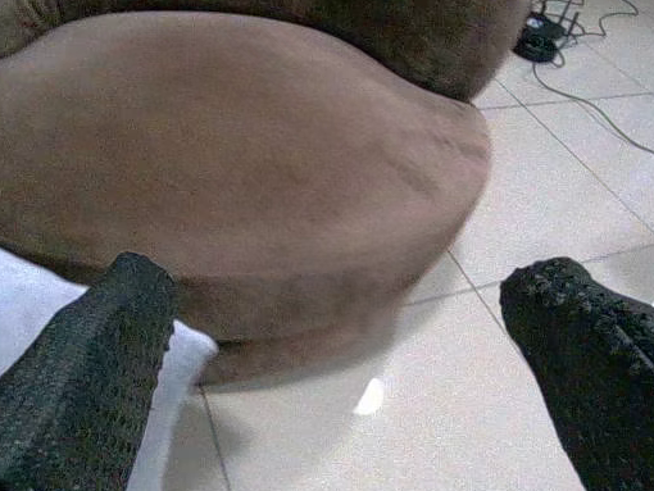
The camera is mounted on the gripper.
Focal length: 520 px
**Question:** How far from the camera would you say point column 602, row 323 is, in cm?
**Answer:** approximately 7.8 cm

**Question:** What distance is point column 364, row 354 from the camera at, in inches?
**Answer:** approximately 35.2 in

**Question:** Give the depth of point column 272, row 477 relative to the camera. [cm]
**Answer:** approximately 73.2 cm

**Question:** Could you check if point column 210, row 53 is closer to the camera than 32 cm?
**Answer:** no

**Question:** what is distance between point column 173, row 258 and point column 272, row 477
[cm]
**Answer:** approximately 39.2 cm

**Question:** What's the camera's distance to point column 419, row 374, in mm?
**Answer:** approximately 888 mm

